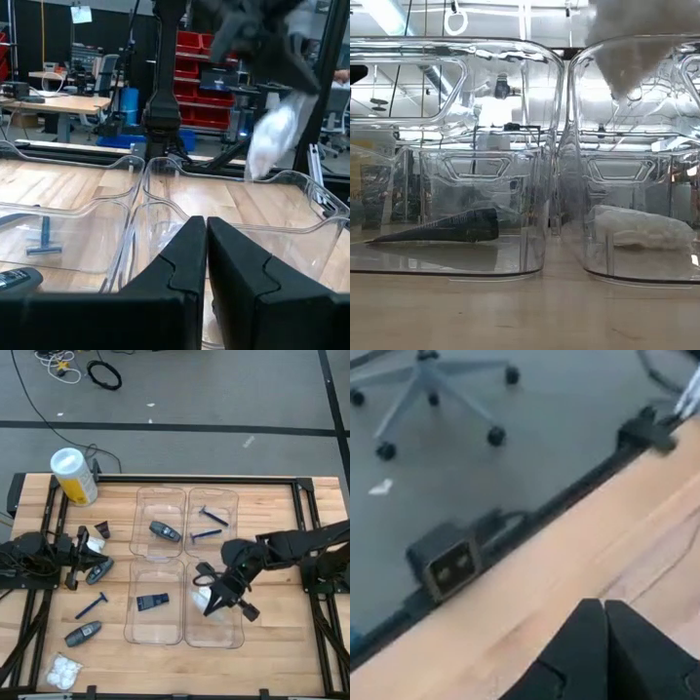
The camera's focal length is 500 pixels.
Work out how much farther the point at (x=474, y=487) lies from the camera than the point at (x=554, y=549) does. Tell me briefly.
Estimated 123.8 cm.

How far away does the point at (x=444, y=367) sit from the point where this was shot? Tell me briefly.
196.5 cm from the camera.

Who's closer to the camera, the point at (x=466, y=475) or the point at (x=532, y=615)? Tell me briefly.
The point at (x=532, y=615) is closer to the camera.

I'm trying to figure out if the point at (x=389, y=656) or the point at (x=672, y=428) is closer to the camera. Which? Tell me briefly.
That's the point at (x=389, y=656).

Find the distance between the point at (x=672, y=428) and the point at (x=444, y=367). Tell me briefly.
The distance is about 159.1 cm.

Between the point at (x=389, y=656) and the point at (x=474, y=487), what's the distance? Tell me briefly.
About 131.2 cm.

